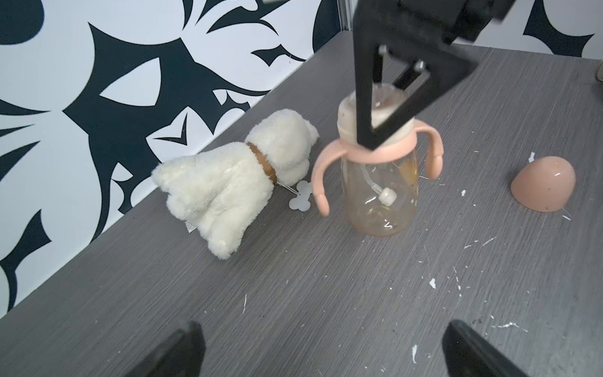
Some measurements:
Please identify which of point (392,157) and point (546,240) is nearest the camera.
=> That's point (392,157).
Please identify which of point (401,333) and point (266,98) is nearest the camera.
=> That's point (401,333).
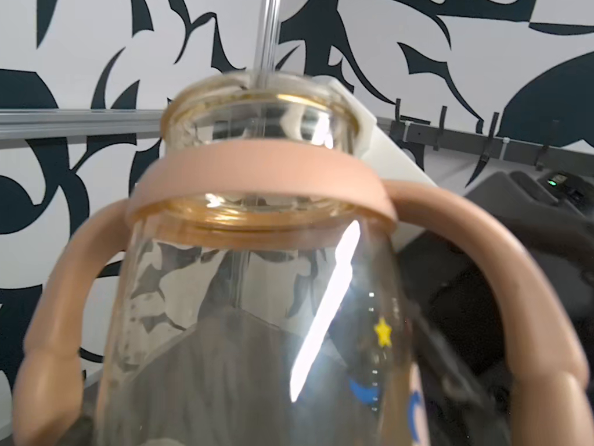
Please identify which of point (359,21) and point (37,64) is nearest the camera.
=> That's point (37,64).
Please identify which of point (71,50) and point (115,140) is nearest the camera.
=> That's point (71,50).
